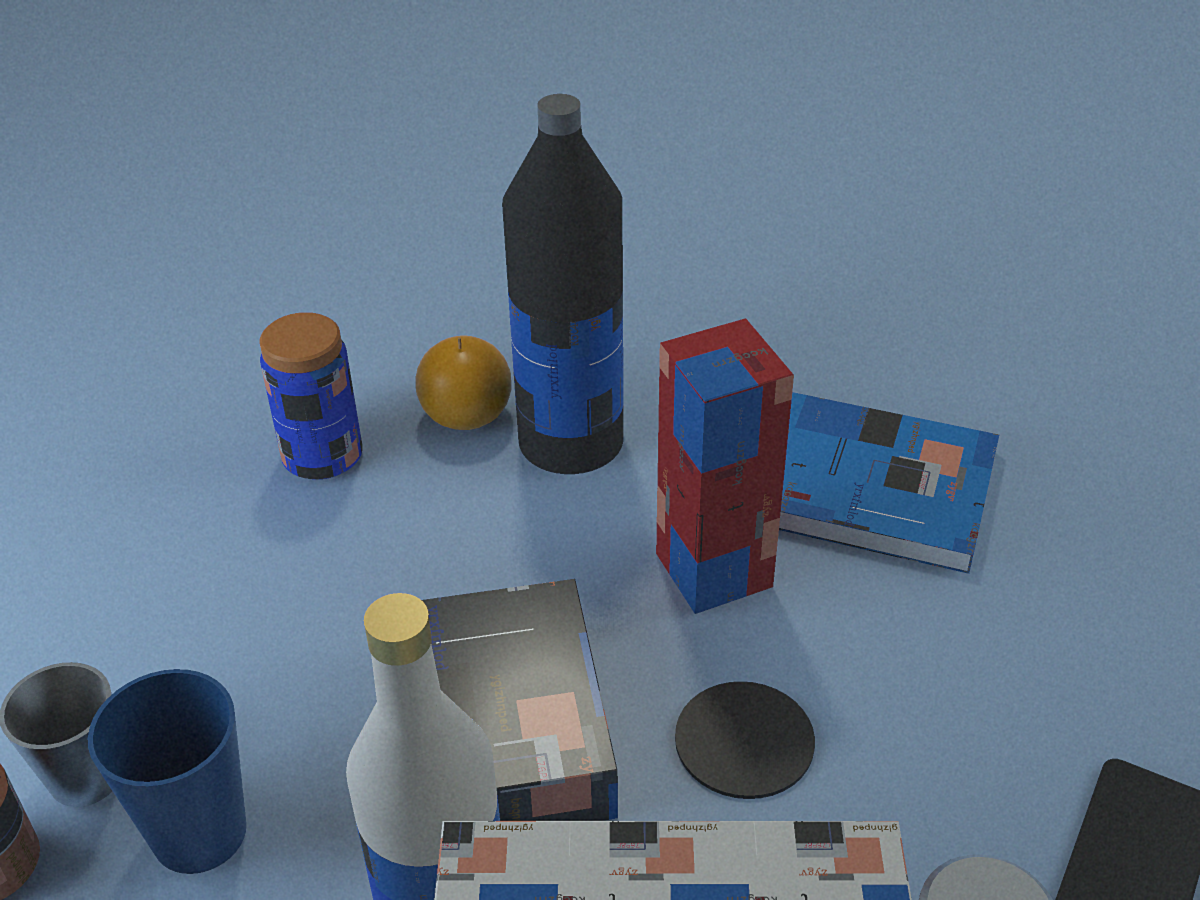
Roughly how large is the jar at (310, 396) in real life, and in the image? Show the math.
Physical span: about 13.6 cm
Endpoints: (294, 313), (327, 478)
Span in pixels = sqrt((327 - 294)^2 + (478 - 313)^2) = 168 px
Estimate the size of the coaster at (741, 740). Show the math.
Physical span: about 9.4 cm
Endpoints: (675, 740), (814, 740)
Span in pixels = 814 - 675 = 139 px
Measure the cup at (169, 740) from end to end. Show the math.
Physical span: about 12.8 cm
Endpoints: (131, 681), (239, 846)
Span in pixels = sqrt((239 - 131)^2 + (846 - 681)^2) = 197 px
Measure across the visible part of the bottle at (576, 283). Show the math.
Physical span: about 8.5 cm
Endpoints: (508, 283), (622, 283)
Span in pixels = 622 - 508 = 114 px
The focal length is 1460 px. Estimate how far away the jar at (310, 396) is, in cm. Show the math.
Distance from the camera = focal length * physical span / span in pixels = 1460 * 13.6 / 168 = 118.2 cm
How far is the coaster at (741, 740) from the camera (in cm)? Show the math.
Distance from the camera = focal length * physical span / span in pixels = 1460 * 9.4 / 139 = 98.7 cm
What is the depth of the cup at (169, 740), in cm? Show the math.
Distance from the camera = focal length * physical span / span in pixels = 1460 * 12.8 / 197 = 94.9 cm
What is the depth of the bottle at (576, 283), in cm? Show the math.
Distance from the camera = focal length * physical span / span in pixels = 1460 * 8.5 / 114 = 108.9 cm
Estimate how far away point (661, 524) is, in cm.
108.9
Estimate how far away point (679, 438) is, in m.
1.000
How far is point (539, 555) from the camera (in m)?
1.123
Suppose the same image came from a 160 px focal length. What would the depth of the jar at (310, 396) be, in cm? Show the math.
Distance from the camera = focal length * physical span / span in pixels = 160 * 13.6 / 168 = 13.0 cm
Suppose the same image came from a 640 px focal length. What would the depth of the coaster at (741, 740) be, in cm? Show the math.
Distance from the camera = focal length * physical span / span in pixels = 640 * 9.4 / 139 = 43.3 cm
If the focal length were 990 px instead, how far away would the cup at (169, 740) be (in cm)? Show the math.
Distance from the camera = focal length * physical span / span in pixels = 990 * 12.8 / 197 = 64.3 cm
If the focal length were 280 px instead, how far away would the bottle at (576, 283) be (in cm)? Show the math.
Distance from the camera = focal length * physical span / span in pixels = 280 * 8.5 / 114 = 20.9 cm
